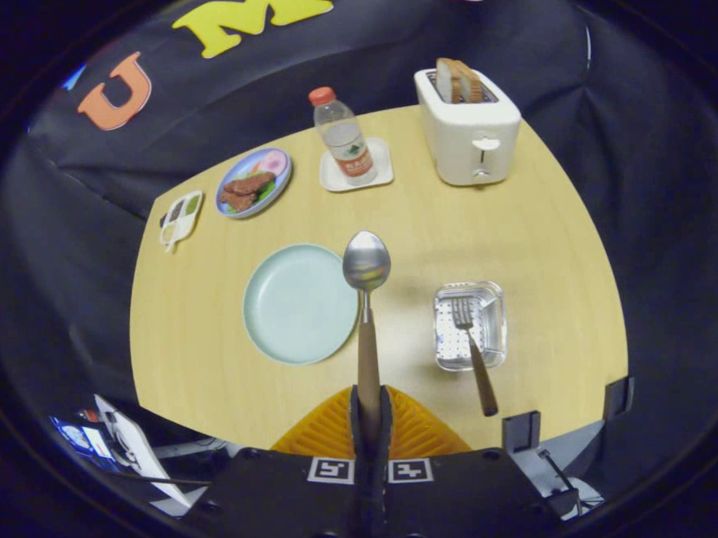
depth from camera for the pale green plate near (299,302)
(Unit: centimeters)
Estimated at 40.1 cm.
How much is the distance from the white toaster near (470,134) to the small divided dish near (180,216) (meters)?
They're about 0.683 m apart.
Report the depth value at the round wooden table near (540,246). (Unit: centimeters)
Roughly 33.2 cm from the viewpoint.
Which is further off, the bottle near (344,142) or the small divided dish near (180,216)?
The small divided dish.
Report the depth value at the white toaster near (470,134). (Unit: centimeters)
Estimated at 26.7 cm.
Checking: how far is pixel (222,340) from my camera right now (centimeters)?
I'd say 42.4 cm.
